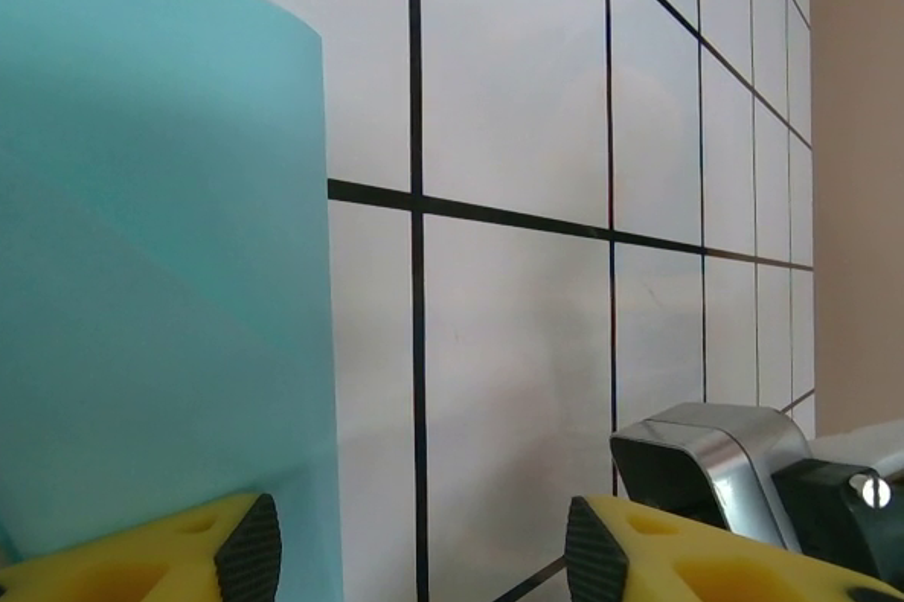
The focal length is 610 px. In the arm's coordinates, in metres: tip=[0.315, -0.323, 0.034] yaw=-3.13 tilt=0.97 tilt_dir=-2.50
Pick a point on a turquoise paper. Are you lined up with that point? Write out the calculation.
Turquoise paper: at (130, 297)
Spot straight below the gripper: (312, 492)
Offset right in the image ≈ -0.034 m
Offset up in the image ≈ 0.034 m
Image right, in the arm's axes = (cos(yaw), sin(yaw)) = (cos(-3.13), sin(-3.13)) = (-1.000, -0.012)
Image up, in the arm's axes = (-sin(yaw), cos(yaw)) = (0.012, -1.000)
Move = offset right × image right + offset up × image up = -0.034 × (-1.000, -0.012) + 0.034 × (0.012, -1.000) = (0.034, -0.034) m
New position = tip + move = (0.315, -0.323) + (0.034, -0.034) = (0.349, -0.357) m
Length of the move = √(0.034² + (-0.034)²) = 0.048 m
Lined up (within 0.02 m)? 0.048 ≥ 0.02, so no
